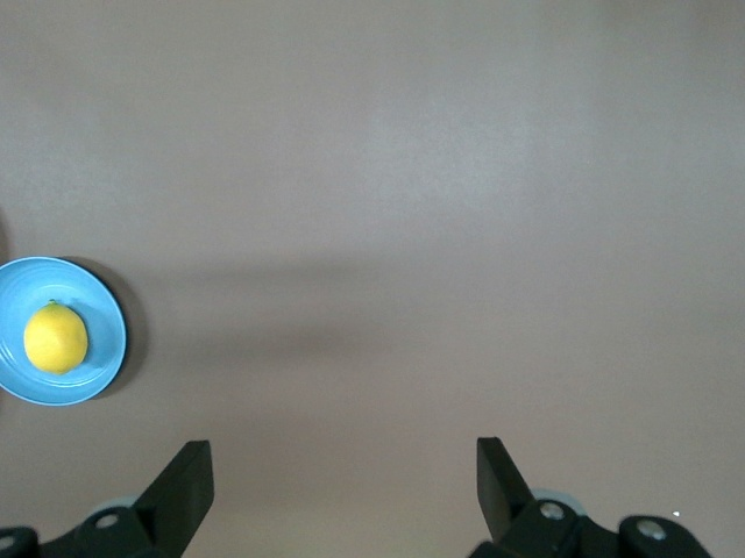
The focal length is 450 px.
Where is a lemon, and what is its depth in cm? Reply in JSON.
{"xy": [55, 338], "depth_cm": 53.9}
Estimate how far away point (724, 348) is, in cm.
59.6
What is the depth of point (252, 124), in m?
0.556
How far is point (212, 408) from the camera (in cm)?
61.3
